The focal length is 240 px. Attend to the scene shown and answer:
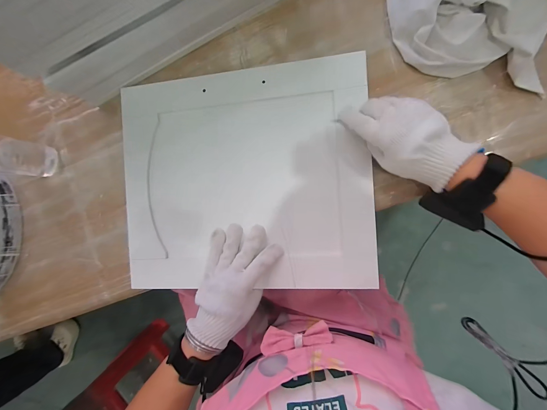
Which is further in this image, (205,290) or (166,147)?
(166,147)

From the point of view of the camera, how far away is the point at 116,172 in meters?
0.42

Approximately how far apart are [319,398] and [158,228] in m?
0.32

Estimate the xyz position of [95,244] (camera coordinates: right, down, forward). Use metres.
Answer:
(-0.316, 0.070, 0.427)

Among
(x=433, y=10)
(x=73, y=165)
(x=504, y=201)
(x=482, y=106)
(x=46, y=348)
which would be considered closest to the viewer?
(x=504, y=201)

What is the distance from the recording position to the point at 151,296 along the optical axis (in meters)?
1.28

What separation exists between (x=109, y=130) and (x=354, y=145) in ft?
1.34

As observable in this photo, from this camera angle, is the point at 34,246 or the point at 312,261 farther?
the point at 34,246

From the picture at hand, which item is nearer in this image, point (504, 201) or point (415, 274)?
point (504, 201)

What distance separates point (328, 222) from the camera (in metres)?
0.36

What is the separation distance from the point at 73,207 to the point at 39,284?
0.567ft

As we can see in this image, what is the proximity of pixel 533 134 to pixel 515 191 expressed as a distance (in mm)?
147

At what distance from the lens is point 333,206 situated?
0.35 m

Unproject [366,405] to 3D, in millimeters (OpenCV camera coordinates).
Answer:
(82, 176, 211)

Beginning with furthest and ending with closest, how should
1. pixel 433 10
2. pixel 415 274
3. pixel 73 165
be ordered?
pixel 415 274 → pixel 73 165 → pixel 433 10

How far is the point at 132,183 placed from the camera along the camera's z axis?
399 mm

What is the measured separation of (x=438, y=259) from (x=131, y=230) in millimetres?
1127

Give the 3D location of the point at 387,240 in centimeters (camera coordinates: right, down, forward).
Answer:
(51.9, 16.2, 109.1)

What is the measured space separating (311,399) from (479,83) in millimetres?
436

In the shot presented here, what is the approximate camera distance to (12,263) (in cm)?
44.3

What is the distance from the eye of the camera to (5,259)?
43.0 centimetres

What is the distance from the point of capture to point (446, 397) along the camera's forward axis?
0.22m

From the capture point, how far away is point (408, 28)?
321mm
